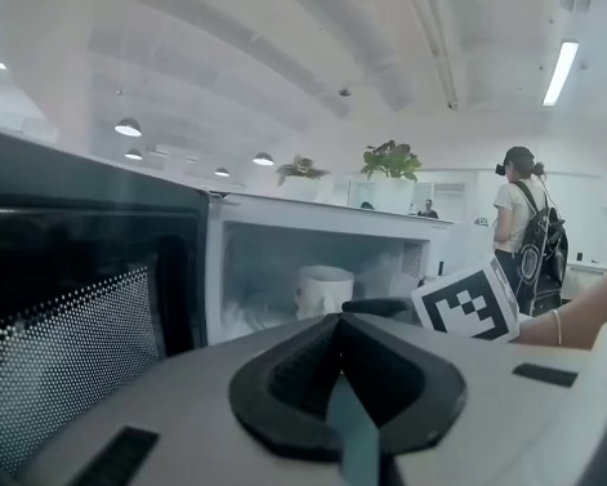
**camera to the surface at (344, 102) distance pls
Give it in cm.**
approximately 328.9 cm

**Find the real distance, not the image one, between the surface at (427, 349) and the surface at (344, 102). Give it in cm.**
approximately 440.7 cm

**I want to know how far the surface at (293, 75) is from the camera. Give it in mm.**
approximately 2764 mm

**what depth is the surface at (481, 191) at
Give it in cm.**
approximately 237.5 cm

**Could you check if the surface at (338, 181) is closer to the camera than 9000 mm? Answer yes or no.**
yes

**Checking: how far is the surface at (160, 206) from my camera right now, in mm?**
approximately 116 mm

